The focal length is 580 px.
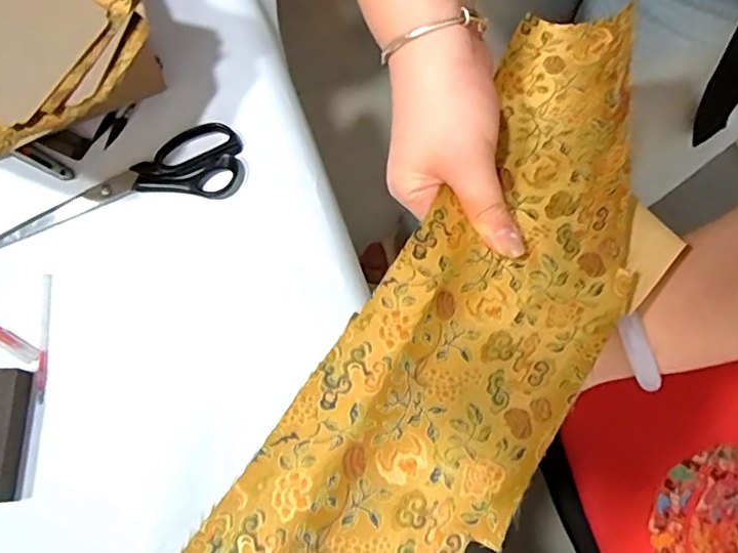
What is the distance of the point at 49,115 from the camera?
407mm

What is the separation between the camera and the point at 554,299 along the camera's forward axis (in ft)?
1.05

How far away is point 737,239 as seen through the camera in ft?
1.03

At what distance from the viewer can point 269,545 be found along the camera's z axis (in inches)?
10.56

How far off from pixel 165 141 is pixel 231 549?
37.2 centimetres

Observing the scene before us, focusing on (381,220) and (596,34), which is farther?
(381,220)

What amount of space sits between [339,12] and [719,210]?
976mm

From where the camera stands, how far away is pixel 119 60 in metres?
0.42

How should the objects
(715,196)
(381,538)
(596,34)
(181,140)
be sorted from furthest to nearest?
(715,196)
(181,140)
(596,34)
(381,538)

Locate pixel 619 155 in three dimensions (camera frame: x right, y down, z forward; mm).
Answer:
(140, -68, 333)

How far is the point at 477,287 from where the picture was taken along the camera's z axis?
330mm

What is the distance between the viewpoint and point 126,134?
1.714 ft

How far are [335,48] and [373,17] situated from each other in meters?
1.26

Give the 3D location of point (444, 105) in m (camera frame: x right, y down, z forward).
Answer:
(0.042, -0.095, 0.324)

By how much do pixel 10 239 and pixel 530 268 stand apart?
0.43 m

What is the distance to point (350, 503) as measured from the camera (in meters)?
0.28

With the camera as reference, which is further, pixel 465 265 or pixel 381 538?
pixel 465 265

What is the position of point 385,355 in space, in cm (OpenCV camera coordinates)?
(0.9, 4.1, 30.0)

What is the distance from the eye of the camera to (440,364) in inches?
12.34

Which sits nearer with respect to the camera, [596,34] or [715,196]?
[596,34]

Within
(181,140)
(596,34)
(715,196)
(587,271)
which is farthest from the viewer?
(715,196)

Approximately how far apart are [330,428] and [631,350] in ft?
0.58

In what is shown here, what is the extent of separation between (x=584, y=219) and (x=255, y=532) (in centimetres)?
24.2
